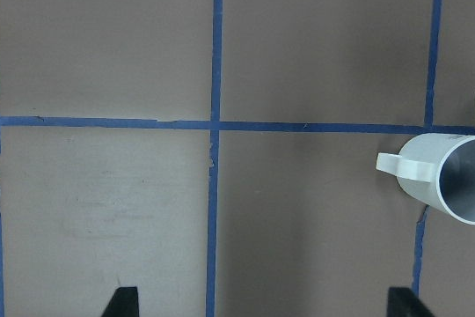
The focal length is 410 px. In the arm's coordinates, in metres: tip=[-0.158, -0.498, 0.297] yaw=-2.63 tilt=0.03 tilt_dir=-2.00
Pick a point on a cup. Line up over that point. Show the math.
Cup: pixel (464, 177)
Where the gripper would land: (232, 179)
Error right in the picture ~ 0.253 m
Error up in the picture ~ 0.000 m
Picture right, in the arm's axes = (cos(yaw), sin(yaw)) = (cos(-2.63), sin(-2.63)) = (-0.872, -0.490)
Picture up, in the arm's axes = (-sin(yaw), cos(yaw)) = (0.490, -0.872)
Move = error right * picture right + error up * picture up = 0.253 * (-0.872, -0.490) + 0.000 * (0.490, -0.872) = (-0.221, -0.124) m
Target = tip + move = (-0.158, -0.498) + (-0.221, -0.124) = (-0.379, -0.622) m
Distance to move = sqrt((-0.221)**2 + (-0.124)**2) = 0.253 m
Already lined up (within 0.02 m)? 0.253 >= 0.02, so no
